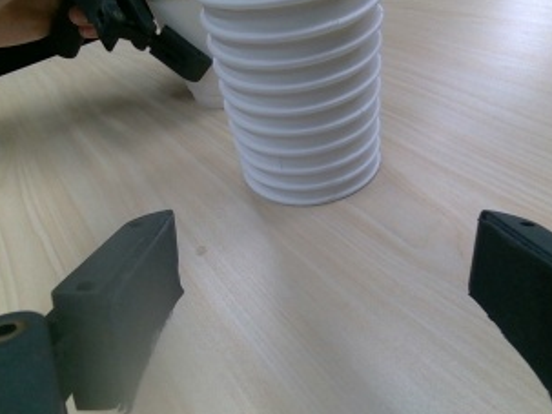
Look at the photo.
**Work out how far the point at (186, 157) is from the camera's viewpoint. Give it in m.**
0.279 m, roughly.

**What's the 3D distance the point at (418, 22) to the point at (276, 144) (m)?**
~0.277 m

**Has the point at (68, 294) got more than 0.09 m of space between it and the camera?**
Nope

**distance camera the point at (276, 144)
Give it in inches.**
7.9 in, roughly.

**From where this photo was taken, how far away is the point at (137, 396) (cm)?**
Close to 16.1 cm.

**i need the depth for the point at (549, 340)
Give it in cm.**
Estimated at 7.4 cm.

